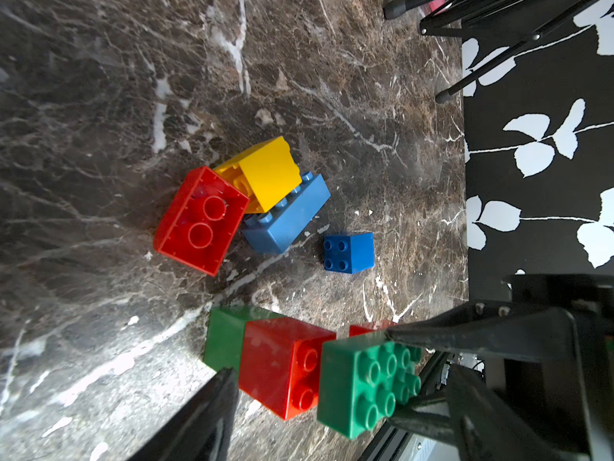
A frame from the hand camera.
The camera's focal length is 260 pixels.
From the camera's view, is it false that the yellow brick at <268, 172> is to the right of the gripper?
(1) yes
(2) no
1
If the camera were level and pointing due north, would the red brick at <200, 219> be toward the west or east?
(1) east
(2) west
2
